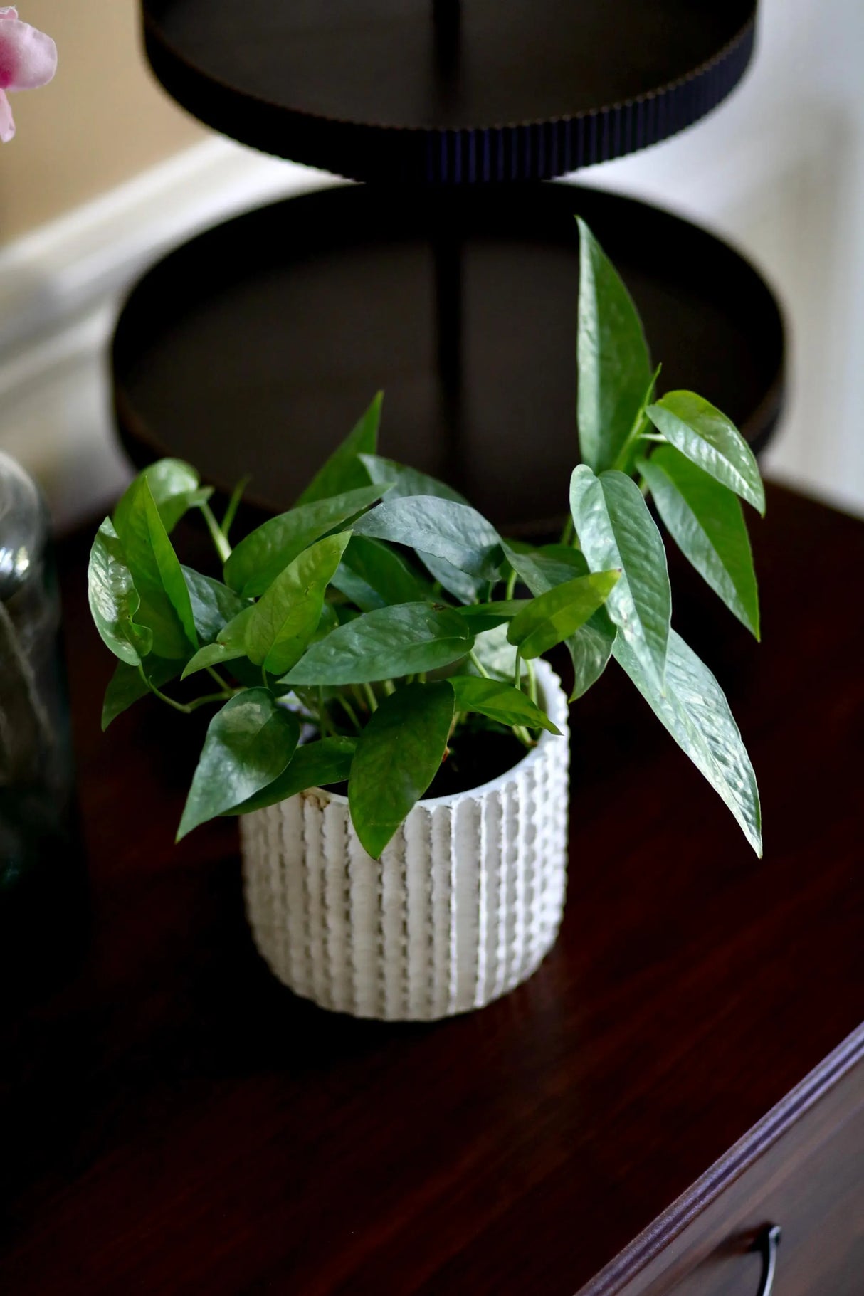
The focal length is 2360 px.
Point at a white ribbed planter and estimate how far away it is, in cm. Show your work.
Location: (415, 892)
Endpoints: (259, 949), (565, 835)
Apparent span = √((565 − 259)² + (949 − 835)²) = 327 px
Physical span ≈ 13.2 cm
Distance from the camera = focal length × physical span / apparent span = 2360 × 13.2 / 327 = 95.3 cm
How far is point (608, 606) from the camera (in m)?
0.85
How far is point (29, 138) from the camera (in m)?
1.25
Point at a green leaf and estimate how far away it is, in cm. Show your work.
Location: (606, 358)
Endpoints: (583, 220), (611, 467)
Apparent span = √((611 − 583)² + (467 − 220)²) = 249 px
Physical span ≈ 10.0 cm
Distance from the camera = focal length × physical span / apparent span = 2360 × 10.0 / 249 = 94.8 cm
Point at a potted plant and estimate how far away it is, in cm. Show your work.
Location: (433, 677)
Endpoints: (245, 884), (698, 398)
Apparent span = √((698 − 245)² + (884 − 398)²) = 664 px
Physical span ≈ 25.4 cm
Distance from the camera = focal length × physical span / apparent span = 2360 × 25.4 / 664 = 90.3 cm
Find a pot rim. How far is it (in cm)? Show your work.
Location: (502, 779)
Endpoints: (299, 795), (566, 709)
Apparent span = √((566 − 299)² + (795 − 709)²) = 281 px
Physical span ≈ 11.5 cm
Distance from the camera = focal length × physical span / apparent span = 2360 × 11.5 / 281 = 96.6 cm
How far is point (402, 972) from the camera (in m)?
0.98
